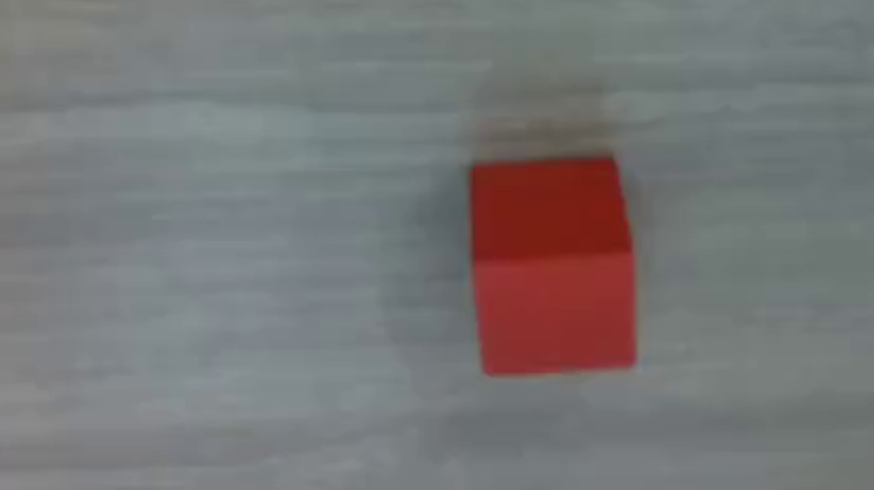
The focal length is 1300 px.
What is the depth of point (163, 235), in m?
0.228
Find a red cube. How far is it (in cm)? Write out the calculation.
Pixel: (553, 233)
Edge pixels: (547, 160), (560, 372)
Size in pixels = sqrt((560 - 547)**2 + (372 - 160)**2) = 212 px
Real size ~ 3.5 cm
Depth = focal length * real size / size in pixels = 1300 * 3.5 / 212 = 21.5 cm
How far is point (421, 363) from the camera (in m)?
0.246
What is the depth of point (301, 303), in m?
0.237
